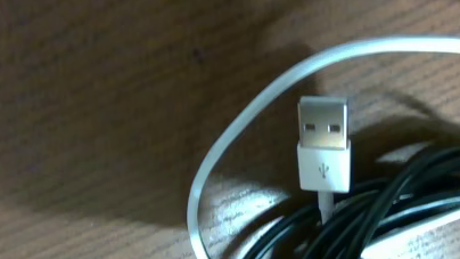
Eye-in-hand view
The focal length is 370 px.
In the real world, how wide is the silver USB plug at pixel <321, 111>? Tell me briefly.
Close to 1.2 cm.
Along the viewing direction, how far away is the silver USB plug at pixel <321, 111>? Tell me briefly.
About 9.1 cm from the camera.
